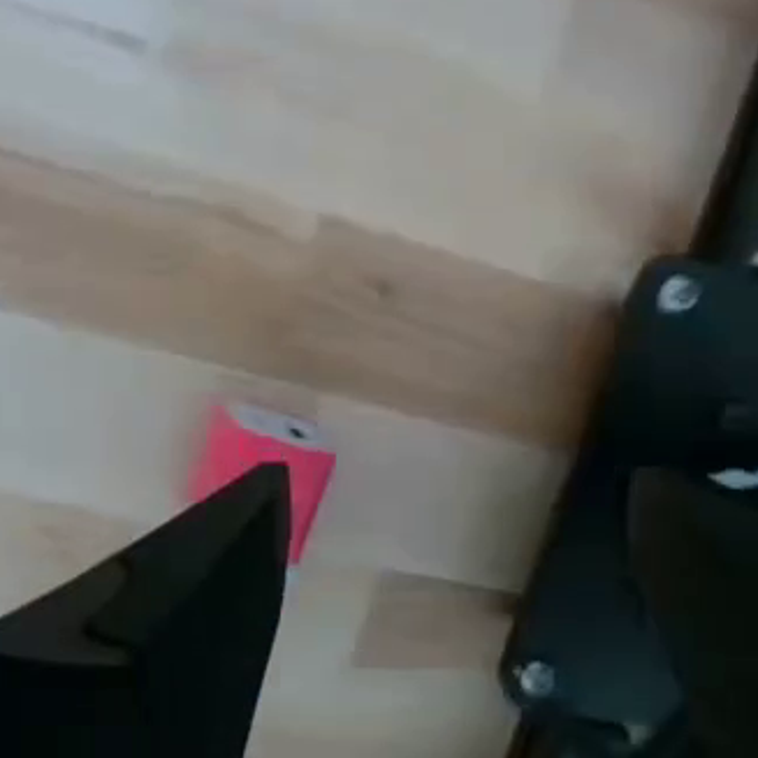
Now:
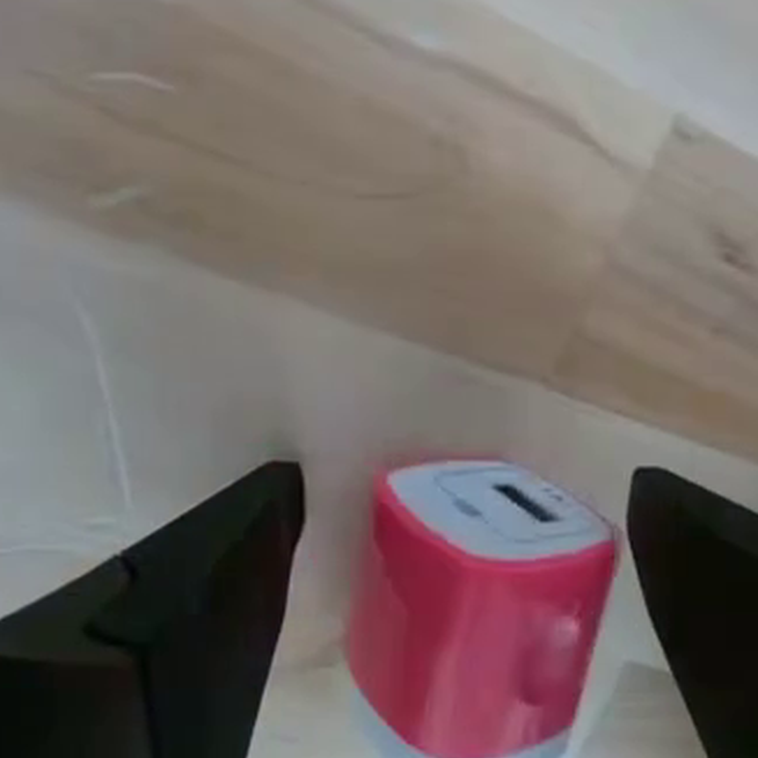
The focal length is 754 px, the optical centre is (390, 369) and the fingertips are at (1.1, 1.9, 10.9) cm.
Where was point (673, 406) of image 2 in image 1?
[373, 388]
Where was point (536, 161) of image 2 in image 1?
[240, 248]
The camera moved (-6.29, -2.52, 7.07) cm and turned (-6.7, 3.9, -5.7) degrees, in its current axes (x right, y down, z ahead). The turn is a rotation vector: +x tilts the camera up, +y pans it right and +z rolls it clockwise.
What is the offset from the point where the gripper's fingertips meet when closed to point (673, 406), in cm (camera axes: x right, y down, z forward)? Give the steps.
Match in image 1: (373, 388)
Lens distortion: small
Without the rotation = (373, 388) rotated by (6.7, -3.9, 5.7) degrees = (324, 295)
Parallax in x = 324 - 673 = -349 px
Pixels from centre = 324 - 390 = -66 px
Depth = (focal length * move right - pixels from centre * move ahead) / parallax = (754 * (-6.29) - (-66) * 7.07) / (-349) = (-4742.66 - (-466.62)) / (-349) = -4276.04 / (-349) = 12.3 cm
Right of the camera = (x - centre x) * depth / focal length = (673 - 390) * 12.3 / 754 = 4.6 cm
Down from the camera = (y - centre y) * depth / focal length = (406 - 369) * 12.3 / 754 = 0.6 cm
Offset = (right, down, depth) - fingertips = (4.6, 0.6, 12.3) - (1.1, 1.9, 10.9) = (3.5, -1.3, 1.4) cm
If I closed now, would that point be between the fingertips? no
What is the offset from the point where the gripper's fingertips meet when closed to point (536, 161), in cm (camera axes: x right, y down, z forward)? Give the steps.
Match in image 1: (240, 248)
Lens distortion: small
Without the rotation = (240, 248) rotated by (6.7, -3.9, 5.7) degrees = (199, 135)
Parallax in x = 199 - 536 = -337 px
Pixels from centre = 199 - 390 = -191 px
Depth = (focal length * move right - pixels from centre * move ahead) / parallax = (754 * (-6.29) - (-191) * 7.07) / (-337) = (-4742.66 - (-1350.37)) / (-337) = -3392.29 / (-337) = 10.1 cm
Right of the camera = (x - centre x) * depth / focal length = (536 - 390) * 10.1 / 754 = 2.0 cm
Down from the camera = (y - centre y) * depth / focal length = (161 - 369) * 10.1 / 754 = -2.8 cm
Offset = (right, down, depth) - fingertips = (2.0, -2.8, 10.1) - (1.1, 1.9, 10.9) = (0.9, -4.7, -0.8) cm
If I closed now, would that point be between the fingertips? no
